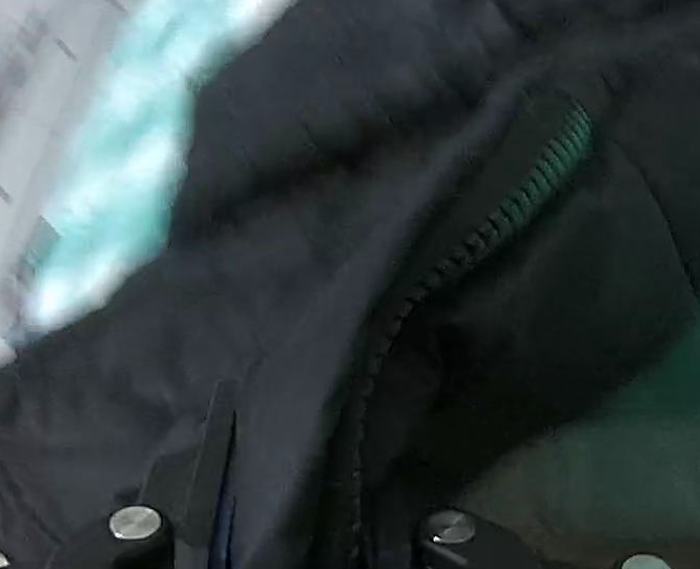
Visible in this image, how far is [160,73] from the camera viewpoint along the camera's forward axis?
839 millimetres

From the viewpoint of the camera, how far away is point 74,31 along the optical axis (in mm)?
2239

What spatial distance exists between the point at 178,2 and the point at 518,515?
95.5 centimetres

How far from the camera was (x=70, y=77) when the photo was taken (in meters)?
2.23

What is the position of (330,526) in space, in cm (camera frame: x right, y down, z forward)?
(-0.2, 3.3, 8.5)

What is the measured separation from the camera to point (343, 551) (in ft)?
0.28

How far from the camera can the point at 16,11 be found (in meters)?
2.43

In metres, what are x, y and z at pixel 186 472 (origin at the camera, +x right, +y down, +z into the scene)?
(-0.025, 0.030, 0.096)

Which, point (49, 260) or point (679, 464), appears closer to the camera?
point (679, 464)

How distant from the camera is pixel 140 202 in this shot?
695 mm

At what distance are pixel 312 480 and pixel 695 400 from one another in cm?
18.9

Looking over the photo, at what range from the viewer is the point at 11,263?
2.05 meters

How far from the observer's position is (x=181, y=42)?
0.84 m

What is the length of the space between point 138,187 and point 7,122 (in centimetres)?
171.9

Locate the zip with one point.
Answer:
(550,171)

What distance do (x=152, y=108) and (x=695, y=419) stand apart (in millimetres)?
753
